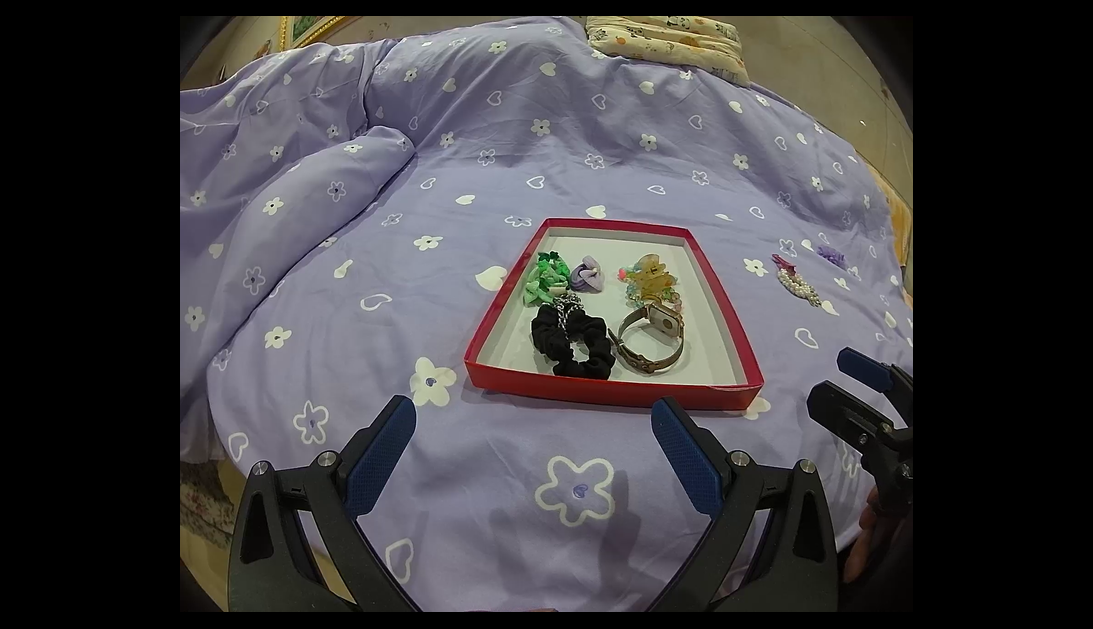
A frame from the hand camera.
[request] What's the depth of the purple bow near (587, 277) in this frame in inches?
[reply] 11
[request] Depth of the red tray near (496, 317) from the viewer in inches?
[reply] 10
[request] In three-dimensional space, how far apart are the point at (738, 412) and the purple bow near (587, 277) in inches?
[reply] 8
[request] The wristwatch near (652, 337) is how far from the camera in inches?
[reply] 9
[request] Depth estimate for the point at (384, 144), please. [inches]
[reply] 21
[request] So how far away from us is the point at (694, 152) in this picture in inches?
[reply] 19
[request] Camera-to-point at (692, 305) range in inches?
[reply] 10
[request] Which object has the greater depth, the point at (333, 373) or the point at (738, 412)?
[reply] point at (333, 373)
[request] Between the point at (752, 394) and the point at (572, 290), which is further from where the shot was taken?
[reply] point at (572, 290)
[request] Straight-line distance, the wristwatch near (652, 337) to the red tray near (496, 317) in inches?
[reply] 5
